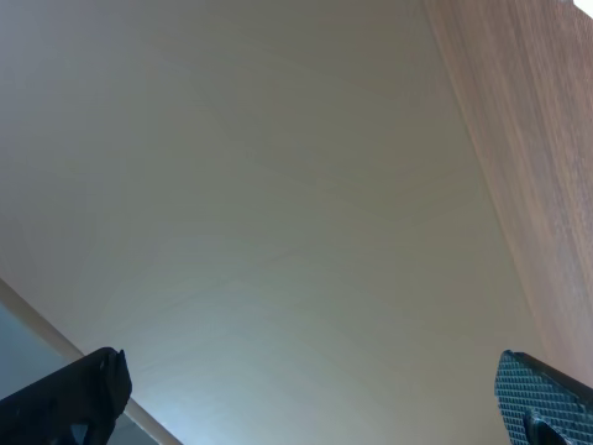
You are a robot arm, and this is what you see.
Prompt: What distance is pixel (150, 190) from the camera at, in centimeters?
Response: about 57.0 centimeters

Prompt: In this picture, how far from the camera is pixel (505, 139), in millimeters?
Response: about 442 millimeters

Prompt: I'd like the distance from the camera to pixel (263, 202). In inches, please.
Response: about 23.4 inches

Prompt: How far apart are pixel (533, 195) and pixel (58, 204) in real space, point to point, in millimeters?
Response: about 612 millimeters

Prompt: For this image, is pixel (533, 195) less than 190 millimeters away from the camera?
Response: no

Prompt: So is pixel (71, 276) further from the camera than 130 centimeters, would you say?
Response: no

